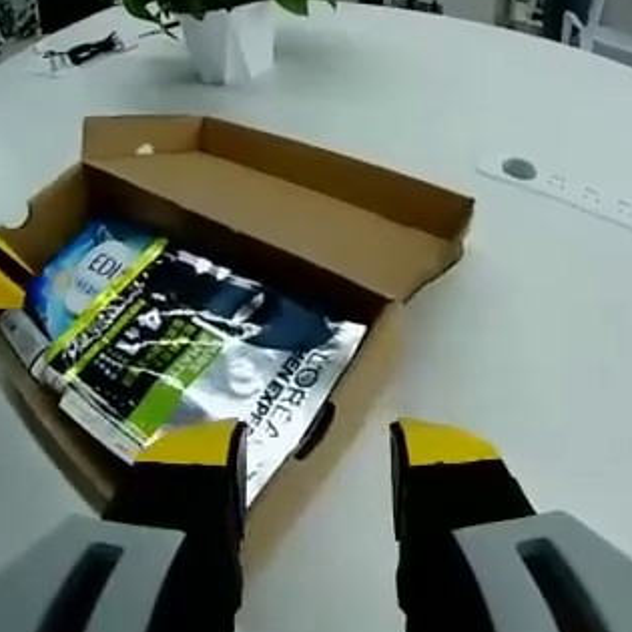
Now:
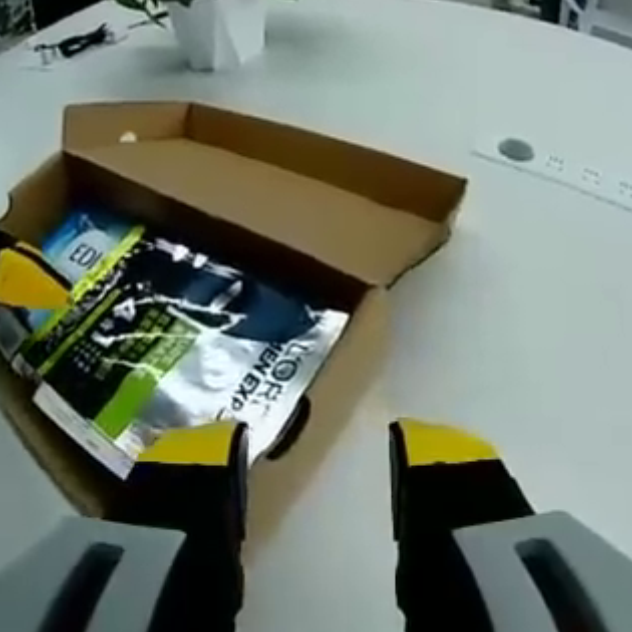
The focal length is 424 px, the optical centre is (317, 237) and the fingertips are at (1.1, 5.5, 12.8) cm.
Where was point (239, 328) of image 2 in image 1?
[262, 337]
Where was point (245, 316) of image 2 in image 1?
[267, 326]
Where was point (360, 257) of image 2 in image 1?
[375, 272]
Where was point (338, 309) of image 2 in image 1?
[356, 322]
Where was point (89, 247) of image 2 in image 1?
[108, 257]
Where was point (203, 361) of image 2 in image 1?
[229, 369]
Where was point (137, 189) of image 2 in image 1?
[156, 201]
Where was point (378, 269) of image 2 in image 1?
[394, 284]
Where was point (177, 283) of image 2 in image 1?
[200, 295]
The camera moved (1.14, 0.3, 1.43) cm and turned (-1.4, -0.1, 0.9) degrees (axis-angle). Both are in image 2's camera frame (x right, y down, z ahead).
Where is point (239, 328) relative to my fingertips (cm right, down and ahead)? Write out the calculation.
Match in image 1: (262, 337)
Lens distortion: small
Without the rotation = (262, 337) rotated by (1.4, 0.1, -0.9) degrees = (265, 327)
Parallax in x = 265 − 239 = 26 px
Pixels from centre = 265 − 317 = -52 px
Depth = (focal length × move right − pixels from centre × move ahead) ÷ parallax = (424 × 1.14 − (-52) × 1.43) ÷ 26 = (483.36 − (-74.36)) ÷ 26 = 557.72 ÷ 26 = 21.5 cm
Right of the camera = (x − centre x) × depth ÷ focal length = (239 − 317) × 21.5 ÷ 424 = -4.0 cm
Down from the camera = (y − centre y) × depth ÷ focal length = (328 − 237) × 21.5 ÷ 424 = 4.6 cm
Offset = (right, down, depth) − fingertips = (-4.0, 4.6, 21.5) − (1.1, 5.5, 12.8) = (-5.1, -0.9, 8.7) cm
Would closing now pinch that exact spot? no
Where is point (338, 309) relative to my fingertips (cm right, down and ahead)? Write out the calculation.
Match in image 1: (356, 322)
Lens distortion: small
Without the rotation = (356, 322) rotated by (1.4, 0.1, -0.9) degrees = (358, 311)
Parallax in x = 358 − 338 = 20 px
Pixels from centre = 358 − 317 = 41 px
Depth = (focal length × move right − pixels from centre × move ahead) ÷ parallax = (424 × 1.14 − 41 × 1.43) ÷ 20 = (483.36 − 58.63) ÷ 20 = 424.73 ÷ 20 = 21.2 cm
Right of the camera = (x − centre x) × depth ÷ focal length = (338 − 317) × 21.2 ÷ 424 = 1.1 cm
Down from the camera = (y − centre y) × depth ÷ focal length = (309 − 237) × 21.2 ÷ 424 = 3.6 cm
Offset = (right, down, depth) − fingertips = (1.1, 3.6, 21.2) − (1.1, 5.5, 12.8) = (0.0, -1.9, 8.4) cm
Would closing now pinch that exact spot? no
